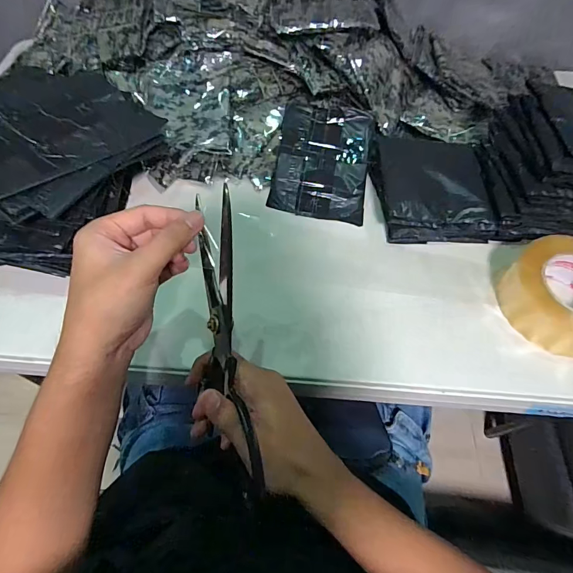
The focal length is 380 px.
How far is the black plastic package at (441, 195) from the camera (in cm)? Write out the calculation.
Endpoints: (374, 187), (486, 187)
Physical size ≈ 15.1 cm
Size in the image = 486 − 374 = 112 px
Distance = focal length × physical size ÷ size in the image = 380 × 15.1 ÷ 112 = 51.2 cm
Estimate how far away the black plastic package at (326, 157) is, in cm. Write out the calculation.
Endpoints: (333, 108), (313, 218)
Physical size ≈ 15.8 cm
Size in the image = √((333 − 313)² + (218 − 108)²) = 112 px
Distance = focal length × physical size ÷ size in the image = 380 × 15.8 ÷ 112 = 53.6 cm
